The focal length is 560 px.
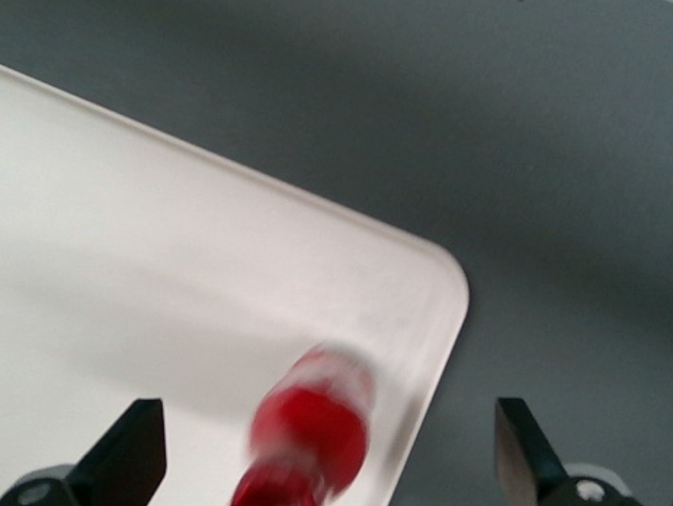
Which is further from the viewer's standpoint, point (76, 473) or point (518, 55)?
point (518, 55)

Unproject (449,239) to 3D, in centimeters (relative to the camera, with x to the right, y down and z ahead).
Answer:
(7.3, -0.9, 35.9)

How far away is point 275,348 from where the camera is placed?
0.367 metres

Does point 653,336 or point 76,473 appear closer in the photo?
point 76,473

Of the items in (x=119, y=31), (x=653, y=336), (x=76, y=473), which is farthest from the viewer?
(x=119, y=31)

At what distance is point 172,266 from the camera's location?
1.223ft

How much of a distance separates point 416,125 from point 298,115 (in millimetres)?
78

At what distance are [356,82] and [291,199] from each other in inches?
3.50

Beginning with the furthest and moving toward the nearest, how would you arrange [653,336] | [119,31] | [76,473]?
[119,31] > [653,336] > [76,473]

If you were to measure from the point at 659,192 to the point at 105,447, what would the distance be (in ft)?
1.150

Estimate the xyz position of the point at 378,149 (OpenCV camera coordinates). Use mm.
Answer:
(28, -68, 363)

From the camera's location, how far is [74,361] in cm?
37.8

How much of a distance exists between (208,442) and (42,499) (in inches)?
11.00

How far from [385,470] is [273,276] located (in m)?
0.142

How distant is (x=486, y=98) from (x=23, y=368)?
353 millimetres

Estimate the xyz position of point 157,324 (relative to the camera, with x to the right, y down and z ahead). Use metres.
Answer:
(-0.116, 0.047, 0.373)

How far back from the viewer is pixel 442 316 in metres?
0.359

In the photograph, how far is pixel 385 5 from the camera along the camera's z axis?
0.363 metres

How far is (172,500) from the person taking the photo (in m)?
0.373

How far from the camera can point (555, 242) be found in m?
0.353

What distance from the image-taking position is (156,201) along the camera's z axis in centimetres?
37.4

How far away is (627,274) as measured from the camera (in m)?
0.350
